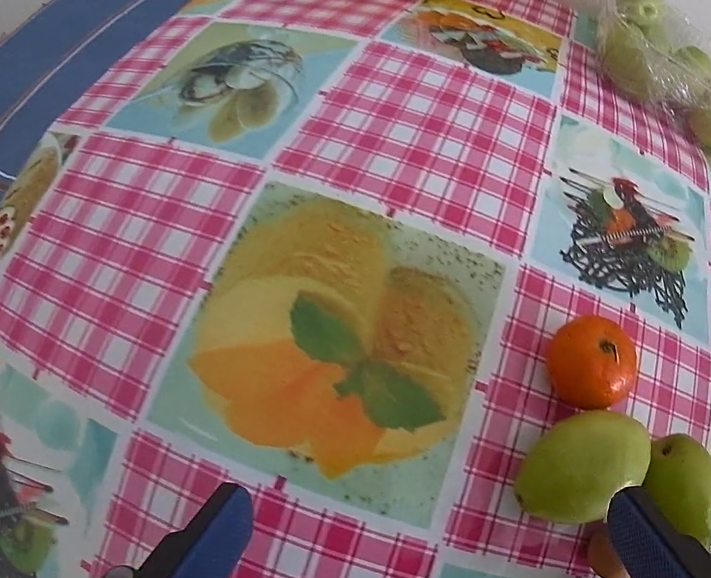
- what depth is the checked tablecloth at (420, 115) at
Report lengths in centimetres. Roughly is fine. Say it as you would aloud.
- twenty-two centimetres
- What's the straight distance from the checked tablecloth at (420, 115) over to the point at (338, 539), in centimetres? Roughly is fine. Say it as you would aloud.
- twenty centimetres
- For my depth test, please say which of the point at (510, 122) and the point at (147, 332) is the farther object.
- the point at (510, 122)
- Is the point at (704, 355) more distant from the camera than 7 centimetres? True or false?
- true
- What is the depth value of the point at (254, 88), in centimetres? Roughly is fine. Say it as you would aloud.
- twenty-two centimetres
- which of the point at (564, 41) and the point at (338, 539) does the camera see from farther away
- the point at (564, 41)
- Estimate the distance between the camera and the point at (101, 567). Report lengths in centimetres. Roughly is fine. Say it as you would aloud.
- twelve centimetres
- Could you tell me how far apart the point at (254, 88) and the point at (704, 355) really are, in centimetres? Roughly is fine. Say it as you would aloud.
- twenty-nine centimetres
